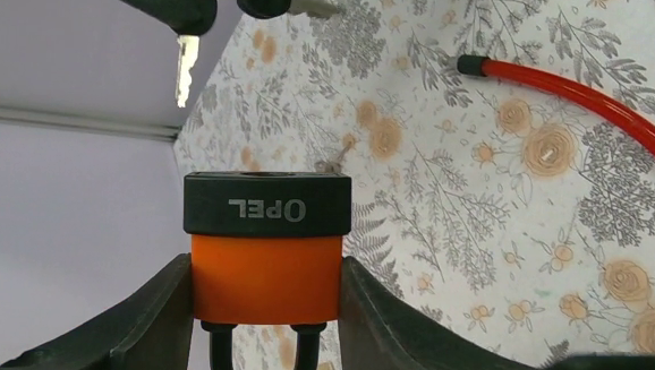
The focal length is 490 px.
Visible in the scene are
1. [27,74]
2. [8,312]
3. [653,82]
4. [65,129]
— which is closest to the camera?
[653,82]

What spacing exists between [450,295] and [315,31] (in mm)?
366

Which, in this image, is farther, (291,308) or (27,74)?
(27,74)

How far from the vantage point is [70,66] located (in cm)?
80.9

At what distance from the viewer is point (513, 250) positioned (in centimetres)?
40.4

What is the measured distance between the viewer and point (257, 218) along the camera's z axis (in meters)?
0.125

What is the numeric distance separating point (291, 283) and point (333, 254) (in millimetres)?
14

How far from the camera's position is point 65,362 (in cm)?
6.5

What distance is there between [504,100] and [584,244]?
130mm

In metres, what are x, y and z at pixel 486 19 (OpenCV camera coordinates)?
(0.134, -0.141, 0.436)

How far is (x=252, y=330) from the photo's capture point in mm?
705

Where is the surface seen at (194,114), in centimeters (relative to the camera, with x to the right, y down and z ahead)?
(-25.3, -13.2, 90.5)

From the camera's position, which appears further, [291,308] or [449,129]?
[449,129]

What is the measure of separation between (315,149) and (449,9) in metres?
0.226

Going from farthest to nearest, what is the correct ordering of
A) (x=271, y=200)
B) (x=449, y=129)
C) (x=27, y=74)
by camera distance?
(x=27, y=74) → (x=449, y=129) → (x=271, y=200)

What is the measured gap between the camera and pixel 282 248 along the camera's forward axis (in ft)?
0.417

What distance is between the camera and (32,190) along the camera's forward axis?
2.570ft

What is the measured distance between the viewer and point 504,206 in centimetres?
41.2

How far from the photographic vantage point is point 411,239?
484mm

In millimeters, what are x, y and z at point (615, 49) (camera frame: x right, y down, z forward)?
(196, -93, 358)

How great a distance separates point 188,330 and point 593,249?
1.057ft

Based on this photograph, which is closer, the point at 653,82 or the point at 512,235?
the point at 653,82

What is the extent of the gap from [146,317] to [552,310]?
0.357 meters
